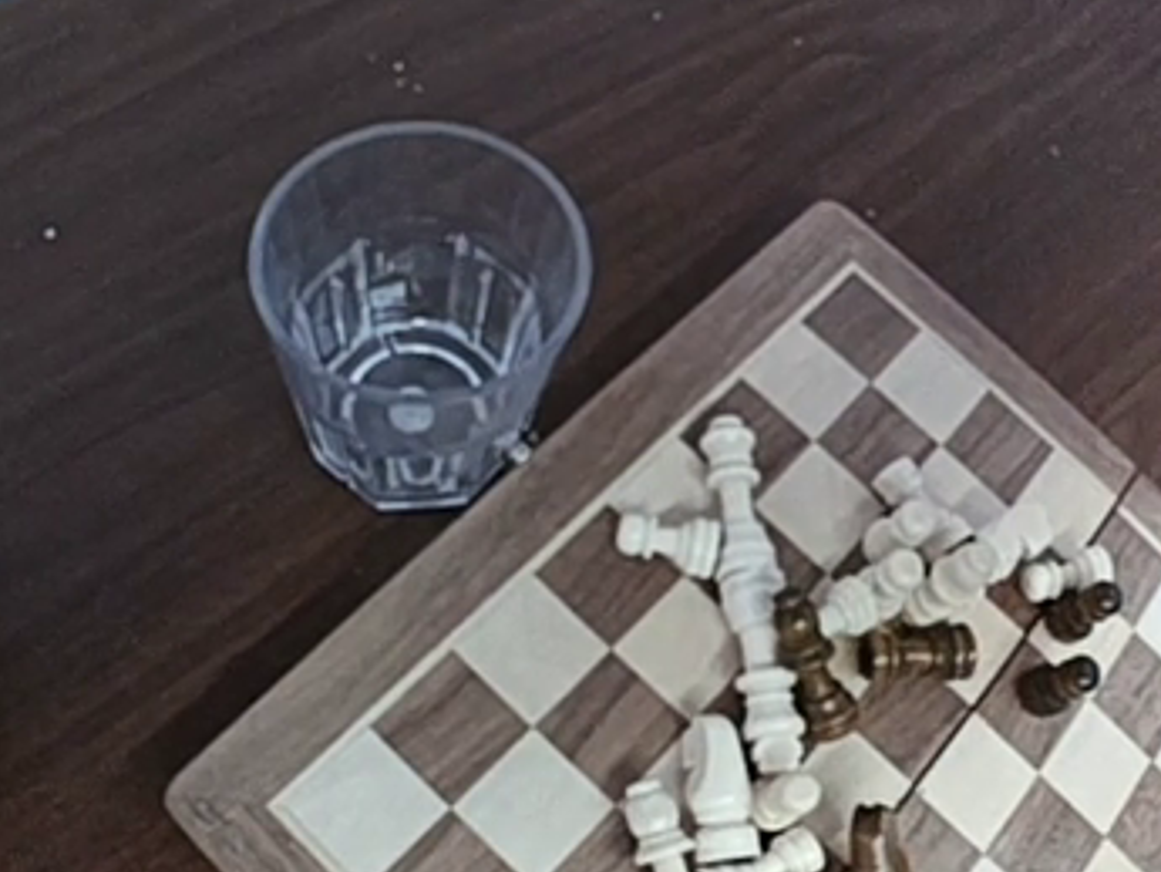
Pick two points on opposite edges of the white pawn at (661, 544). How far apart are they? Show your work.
Actual size ≈ 2.9 cm
Edges: (616, 540), (720, 550)
Apparent size = √((720 − 616)² + (550 − 540)²) = 104 px
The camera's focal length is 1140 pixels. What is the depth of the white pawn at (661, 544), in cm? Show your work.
Distance from the camera = focal length × actual size ÷ apparent size = 1140 × 2.9 ÷ 104 = 31.8 cm
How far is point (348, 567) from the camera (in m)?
0.33
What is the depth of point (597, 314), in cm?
37.5
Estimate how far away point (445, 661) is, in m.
0.30
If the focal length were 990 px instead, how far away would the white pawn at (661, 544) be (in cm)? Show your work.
Distance from the camera = focal length × actual size ÷ apparent size = 990 × 2.9 ÷ 104 = 27.6 cm
